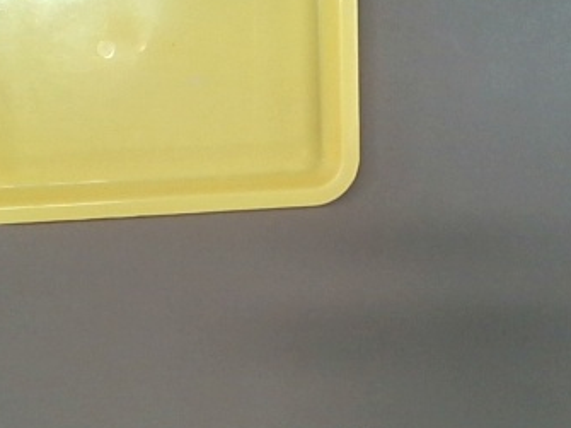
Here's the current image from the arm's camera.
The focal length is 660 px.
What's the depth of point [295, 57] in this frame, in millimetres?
536 millimetres.
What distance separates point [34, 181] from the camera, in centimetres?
52.9 centimetres.
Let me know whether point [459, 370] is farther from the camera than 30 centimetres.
Yes.
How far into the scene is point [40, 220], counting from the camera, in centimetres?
51.4 centimetres.
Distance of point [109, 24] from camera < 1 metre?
Yes.
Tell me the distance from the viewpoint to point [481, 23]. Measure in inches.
21.6 inches.
